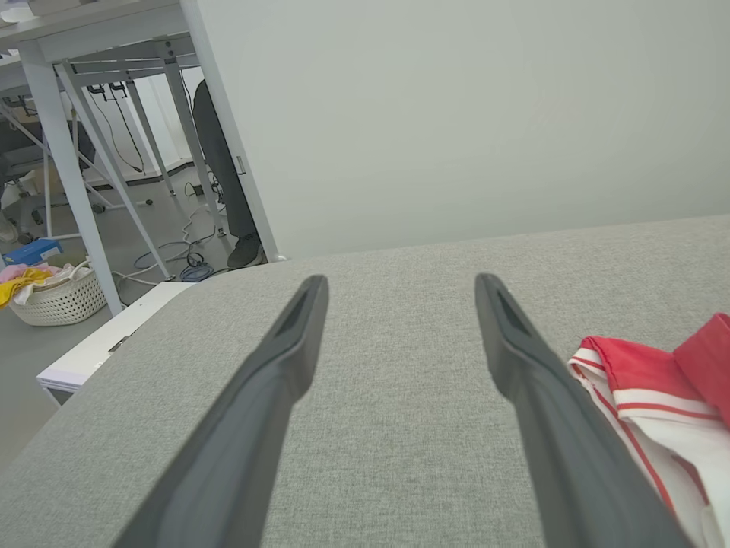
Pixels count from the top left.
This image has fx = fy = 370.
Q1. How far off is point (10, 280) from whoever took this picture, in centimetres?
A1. Maybe 124.1 cm.

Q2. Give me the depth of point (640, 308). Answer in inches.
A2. Point (640, 308) sits about 11.2 in away.

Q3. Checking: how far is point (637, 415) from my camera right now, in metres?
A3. I'd say 0.197 m.

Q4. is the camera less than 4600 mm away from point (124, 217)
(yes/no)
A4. Yes.

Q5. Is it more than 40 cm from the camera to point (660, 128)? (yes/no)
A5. Yes.

